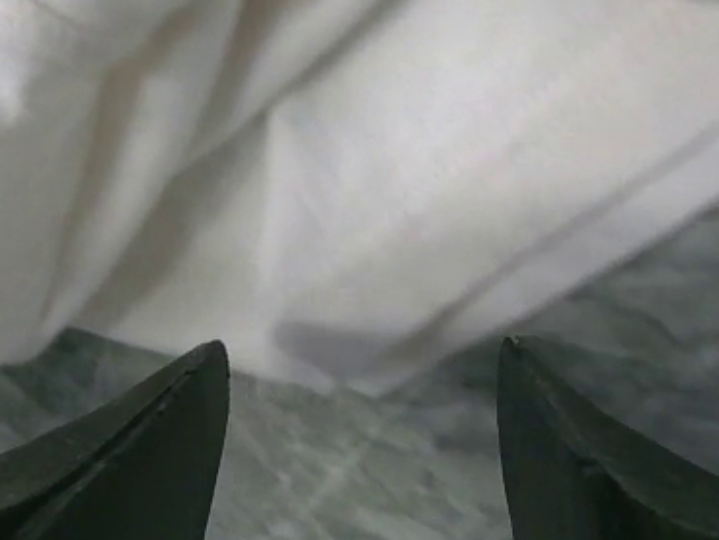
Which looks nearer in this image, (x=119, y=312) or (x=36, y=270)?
(x=36, y=270)

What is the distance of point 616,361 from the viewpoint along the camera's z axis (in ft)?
0.45

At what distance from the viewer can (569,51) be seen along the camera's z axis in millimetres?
122

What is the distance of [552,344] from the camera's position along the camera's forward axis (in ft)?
0.47

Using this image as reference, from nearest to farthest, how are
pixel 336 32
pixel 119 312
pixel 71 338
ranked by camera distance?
1. pixel 336 32
2. pixel 119 312
3. pixel 71 338

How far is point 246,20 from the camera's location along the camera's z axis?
0.14m

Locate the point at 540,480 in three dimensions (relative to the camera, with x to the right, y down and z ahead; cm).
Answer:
(2.5, 2.9, 10.4)

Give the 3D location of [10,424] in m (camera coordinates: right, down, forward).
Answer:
(-0.126, 0.056, 0.280)

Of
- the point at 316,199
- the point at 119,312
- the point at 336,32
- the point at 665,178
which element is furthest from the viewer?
the point at 119,312

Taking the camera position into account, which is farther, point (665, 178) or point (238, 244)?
point (238, 244)

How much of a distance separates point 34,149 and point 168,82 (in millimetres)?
27

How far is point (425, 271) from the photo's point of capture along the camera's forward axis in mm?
153

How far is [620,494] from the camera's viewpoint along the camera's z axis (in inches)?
3.03

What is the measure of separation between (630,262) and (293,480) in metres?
0.11

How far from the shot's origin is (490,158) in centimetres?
13.7

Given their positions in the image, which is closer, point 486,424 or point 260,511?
point 486,424

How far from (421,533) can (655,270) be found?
0.09 metres

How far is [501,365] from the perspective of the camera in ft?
0.46

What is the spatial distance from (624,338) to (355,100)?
0.07m

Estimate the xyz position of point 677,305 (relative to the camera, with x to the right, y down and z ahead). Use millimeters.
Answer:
(53, 6, 127)

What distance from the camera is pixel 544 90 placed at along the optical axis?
127mm

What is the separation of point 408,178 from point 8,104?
2.80 inches

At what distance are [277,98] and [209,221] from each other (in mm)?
40
